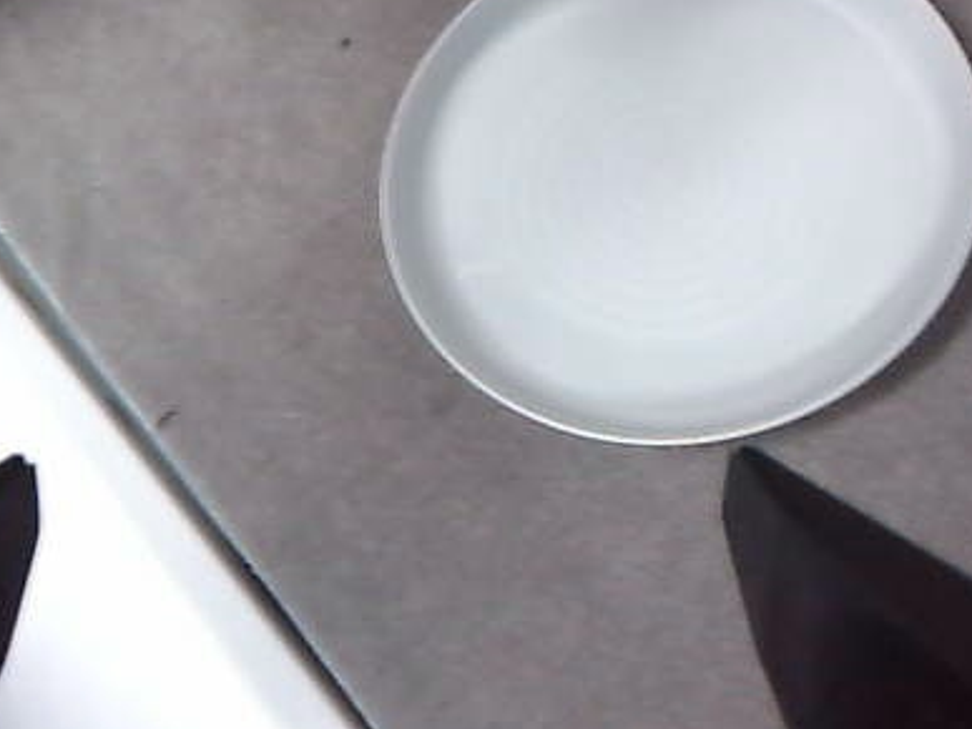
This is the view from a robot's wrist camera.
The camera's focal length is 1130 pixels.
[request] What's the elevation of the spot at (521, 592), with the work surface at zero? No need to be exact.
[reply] 0 mm
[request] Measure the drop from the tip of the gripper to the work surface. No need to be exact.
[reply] 232 mm
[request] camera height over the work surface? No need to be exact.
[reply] 349 mm
